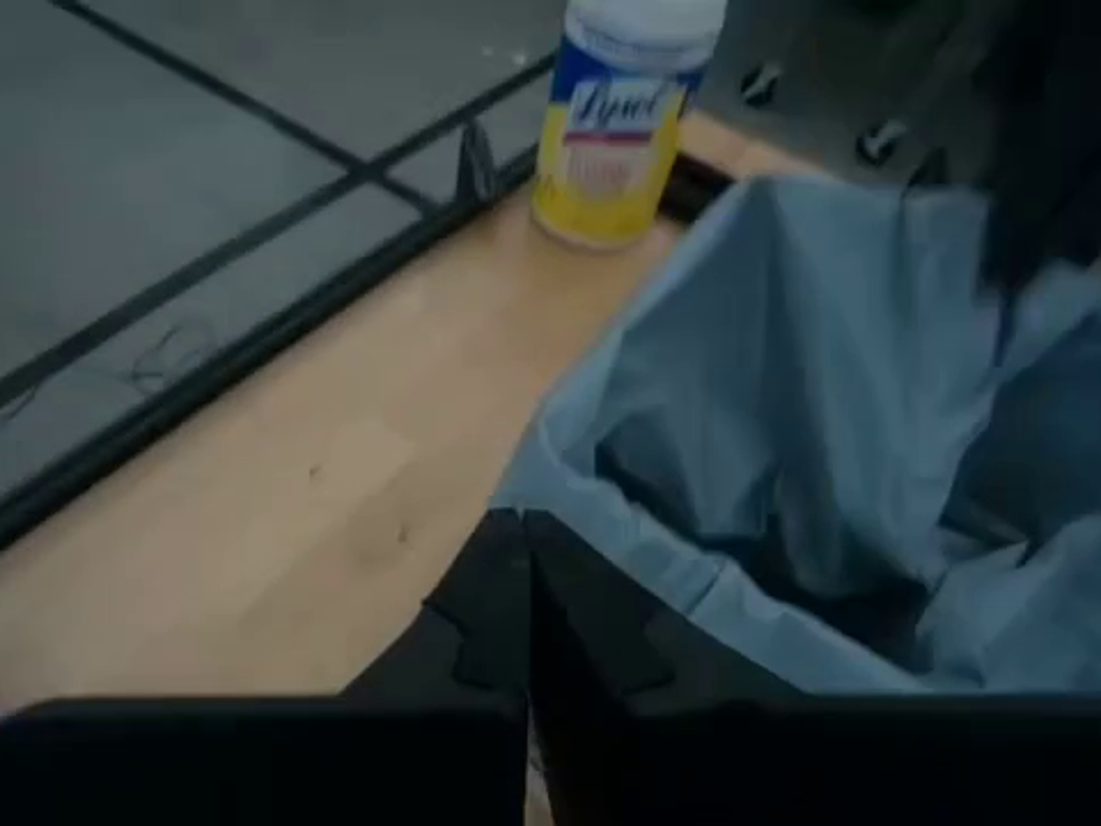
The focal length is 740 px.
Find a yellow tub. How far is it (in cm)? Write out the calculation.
Pixel: (615, 115)
Opposite edges: (549, 101), (677, 128)
Size in the image = √((677 − 549)² + (128 − 101)²) = 131 px
Actual size ≈ 9.8 cm
Depth = focal length × actual size / size in the image = 740 × 9.8 / 131 = 55.4 cm
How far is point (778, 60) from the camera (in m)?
2.825
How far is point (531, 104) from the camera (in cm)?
255.8
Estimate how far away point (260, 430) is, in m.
0.494
